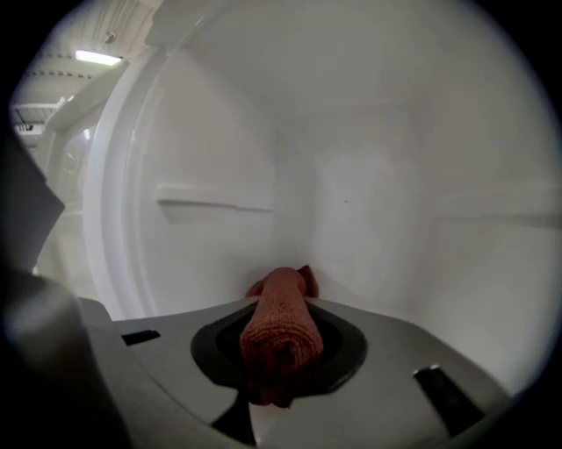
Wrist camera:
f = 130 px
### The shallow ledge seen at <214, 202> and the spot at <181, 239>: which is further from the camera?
The shallow ledge seen at <214, 202>

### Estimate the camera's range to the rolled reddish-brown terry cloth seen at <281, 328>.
Roughly 4.8 centimetres

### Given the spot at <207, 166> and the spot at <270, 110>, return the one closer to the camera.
The spot at <207, 166>

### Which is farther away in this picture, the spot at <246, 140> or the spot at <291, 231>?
The spot at <291, 231>

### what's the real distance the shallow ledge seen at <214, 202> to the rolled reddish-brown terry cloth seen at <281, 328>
Roughly 11.3 centimetres

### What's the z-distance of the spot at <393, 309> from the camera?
Roughly 11.5 centimetres

